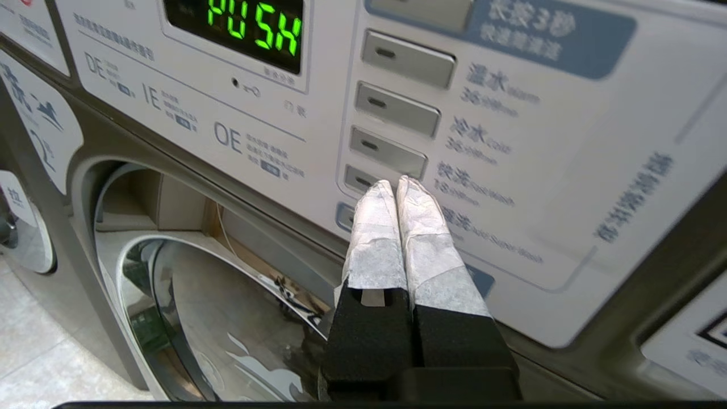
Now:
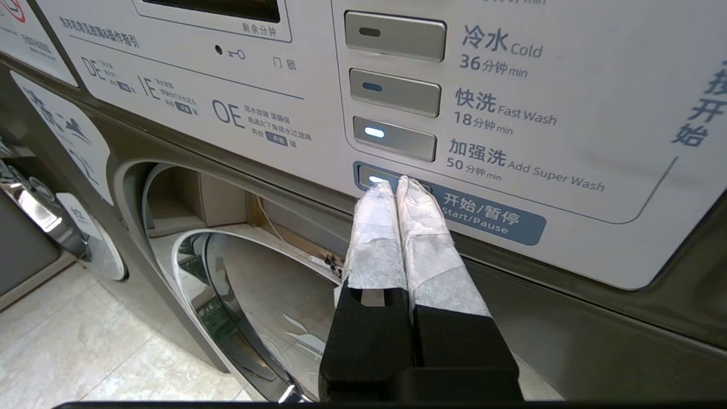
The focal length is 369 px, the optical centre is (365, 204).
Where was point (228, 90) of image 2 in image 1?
[234, 118]
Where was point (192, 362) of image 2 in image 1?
[105, 374]
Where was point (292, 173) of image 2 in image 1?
[277, 201]
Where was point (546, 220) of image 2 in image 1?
[495, 280]
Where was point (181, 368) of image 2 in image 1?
[90, 380]
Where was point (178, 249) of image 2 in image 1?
[127, 252]
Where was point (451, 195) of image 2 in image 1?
hidden
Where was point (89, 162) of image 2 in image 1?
[52, 147]
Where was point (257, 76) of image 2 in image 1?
[266, 113]
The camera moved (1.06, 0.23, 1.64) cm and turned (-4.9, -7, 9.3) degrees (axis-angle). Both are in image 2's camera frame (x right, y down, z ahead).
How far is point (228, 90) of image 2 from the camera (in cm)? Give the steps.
Same point in image 1: (234, 118)
Lens distortion: small
Corrected for the turn = (234, 118) rotated by (4.9, 7, -9.3) degrees = (266, 107)
Parallax in x = 266 − 228 = 38 px
Pixels from centre = 266 − 365 = -99 px
Depth = (focal length × move right − pixels from centre × move ahead) / parallax = (369 × 1.06 − (-99) × 1.64) / 38 = (391.14 − (-162.36)) / 38 = 553.5 / 38 = 14.6 cm
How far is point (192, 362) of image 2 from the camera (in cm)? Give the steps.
Same point in image 1: (105, 374)
Lens distortion: small
Corrected for the turn = (105, 374) rotated by (4.9, 7, -9.3) degrees = (200, 359)
Parallax in x = 200 − 192 = 8 px, too small to triangulate
Depth by eye ≈ 103.4 cm
